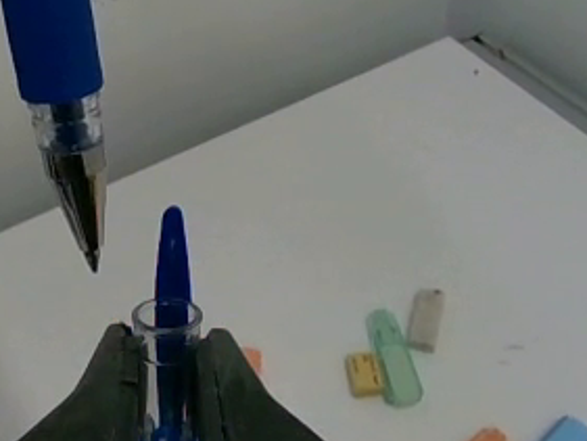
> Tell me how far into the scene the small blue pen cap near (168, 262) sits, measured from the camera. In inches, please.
~4.9 inches.
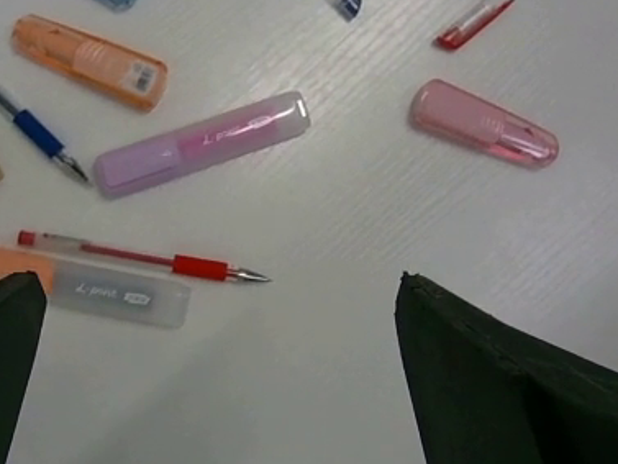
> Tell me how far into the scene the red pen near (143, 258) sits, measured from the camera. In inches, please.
~13.3 inches.
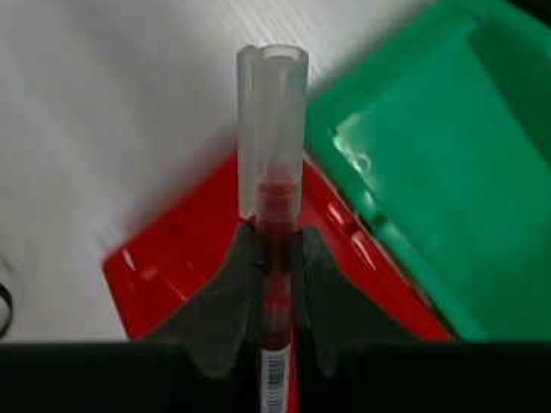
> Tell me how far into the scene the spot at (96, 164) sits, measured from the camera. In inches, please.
~13.2 inches.
